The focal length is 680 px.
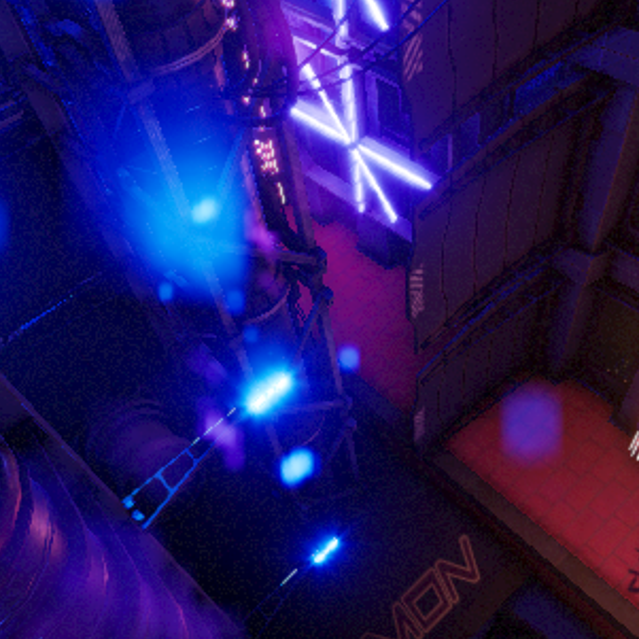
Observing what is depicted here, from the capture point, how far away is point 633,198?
1380 cm

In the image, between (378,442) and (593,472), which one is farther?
(378,442)

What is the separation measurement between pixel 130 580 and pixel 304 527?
1207 centimetres

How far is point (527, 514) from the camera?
1679 cm

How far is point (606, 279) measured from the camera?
15.7 m

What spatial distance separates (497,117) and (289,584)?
12822 millimetres

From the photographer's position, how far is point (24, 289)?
46.1 feet

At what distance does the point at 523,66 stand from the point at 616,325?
8.42 m

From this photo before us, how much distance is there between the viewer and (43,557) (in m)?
5.77

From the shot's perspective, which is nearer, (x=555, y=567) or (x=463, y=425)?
(x=555, y=567)

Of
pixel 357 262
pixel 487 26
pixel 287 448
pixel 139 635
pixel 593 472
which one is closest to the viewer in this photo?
pixel 139 635

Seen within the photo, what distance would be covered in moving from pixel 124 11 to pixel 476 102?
5.24 metres

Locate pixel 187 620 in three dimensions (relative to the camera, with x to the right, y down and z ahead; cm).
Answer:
(-194, 435, 961)

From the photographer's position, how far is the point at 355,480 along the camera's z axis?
19522mm

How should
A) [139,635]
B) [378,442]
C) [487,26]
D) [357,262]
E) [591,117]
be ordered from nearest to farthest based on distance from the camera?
[139,635]
[487,26]
[591,117]
[378,442]
[357,262]

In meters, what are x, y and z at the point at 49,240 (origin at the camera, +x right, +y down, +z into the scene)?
(-5.74, -1.64, 13.77)

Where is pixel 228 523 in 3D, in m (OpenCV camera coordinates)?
(-2.79, 6.03, 19.83)

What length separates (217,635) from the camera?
1166cm

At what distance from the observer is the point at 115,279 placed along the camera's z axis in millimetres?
15497

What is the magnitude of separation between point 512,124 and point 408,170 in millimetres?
5623

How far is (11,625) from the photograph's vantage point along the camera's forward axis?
5.60 m

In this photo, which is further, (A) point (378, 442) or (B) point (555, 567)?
(A) point (378, 442)

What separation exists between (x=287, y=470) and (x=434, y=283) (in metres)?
6.19
